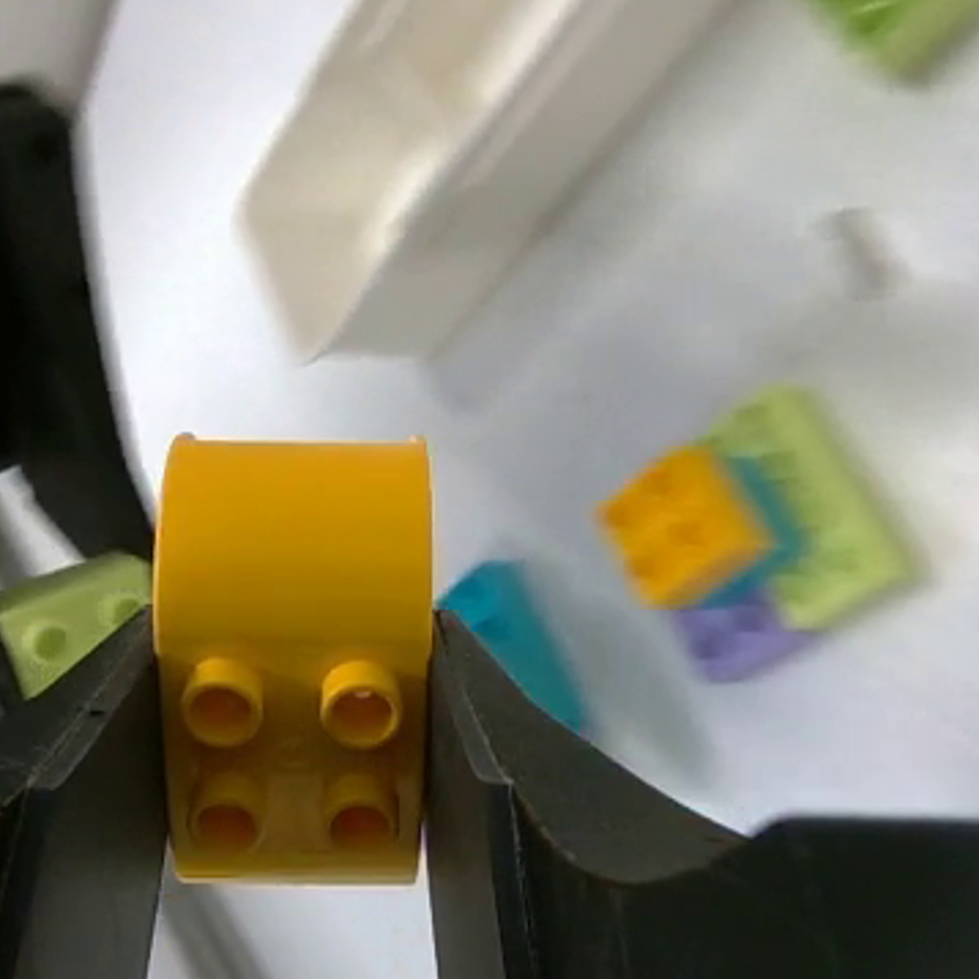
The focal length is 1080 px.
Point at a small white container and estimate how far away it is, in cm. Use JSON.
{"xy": [471, 69], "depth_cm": 42.6}
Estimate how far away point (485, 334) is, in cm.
41.3
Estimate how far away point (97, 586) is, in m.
0.223
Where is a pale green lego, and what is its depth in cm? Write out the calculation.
Position in the image: (854, 561)
Endpoints: (746, 405), (858, 608)
Size in the image = sqrt((858 - 746)^2 + (608 - 405)^2) = 232 px
Actual size: about 6.3 cm
Depth = focal length * actual size / size in the image = 1080 * 6.3 / 232 = 29.3 cm
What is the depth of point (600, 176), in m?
0.376
